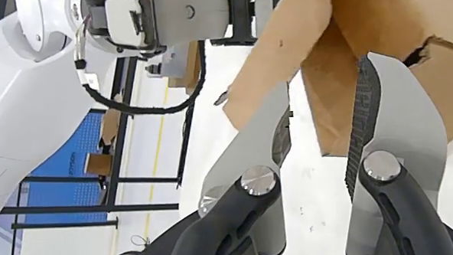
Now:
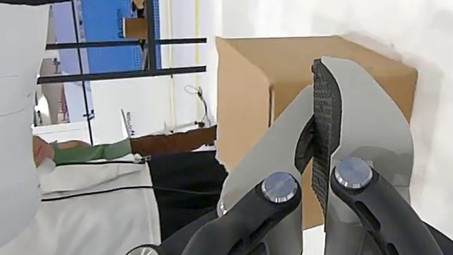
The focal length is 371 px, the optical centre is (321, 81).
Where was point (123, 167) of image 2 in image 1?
out of view
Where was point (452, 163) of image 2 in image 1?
hidden
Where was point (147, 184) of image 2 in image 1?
out of view
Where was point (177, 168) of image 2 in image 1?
out of view
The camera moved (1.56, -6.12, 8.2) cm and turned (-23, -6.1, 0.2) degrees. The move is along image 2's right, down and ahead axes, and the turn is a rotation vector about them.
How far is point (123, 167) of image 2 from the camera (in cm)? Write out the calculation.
Same point in image 1: out of view, so can't triangulate
Estimated depth ≈ 81.0 cm
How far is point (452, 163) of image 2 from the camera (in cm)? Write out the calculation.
Same point in image 1: hidden, so can't triangulate
Estimated depth ≈ 16.9 cm
